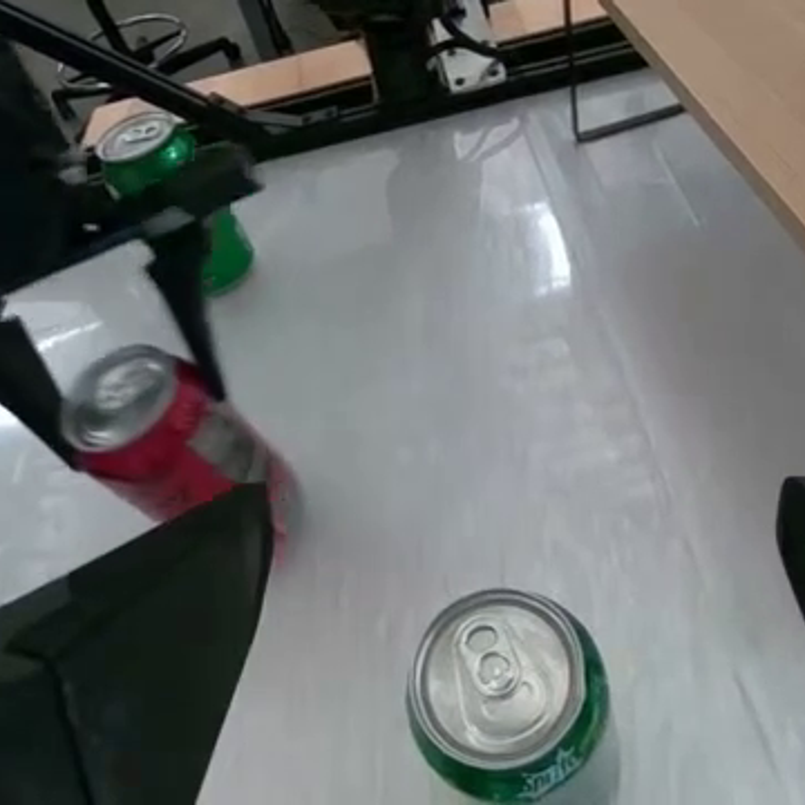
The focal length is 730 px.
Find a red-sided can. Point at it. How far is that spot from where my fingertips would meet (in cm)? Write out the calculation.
Where the fingertips would meet: at (529, 526), depth ≈ 10.9 cm
Red-sided can: at (166, 443), depth ≈ 30.0 cm
Ahead = object depth − fingertip depth = 30.0 − 10.9 = 19.1 cm
Right of the fingertips ≈ -13.2 cm
Down from the fingertips ≈ -0.2 cm
Total distance = √(ahead² + right² + down²) = √(19.1² + (-13.2)² + (-0.2)²) = 23.2 cm
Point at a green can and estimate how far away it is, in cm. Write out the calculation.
Position in the image: (510, 678)
Edge pixels: (408, 696), (607, 696)
Size in the image = 607 − 408 = 199 px
Actual size ≈ 6.2 cm
Depth = focal length × actual size ÷ size in the image = 730 × 6.2 ÷ 199 = 22.7 cm
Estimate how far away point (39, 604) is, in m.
0.069
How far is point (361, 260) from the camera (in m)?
0.553
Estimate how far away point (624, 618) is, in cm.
34.9
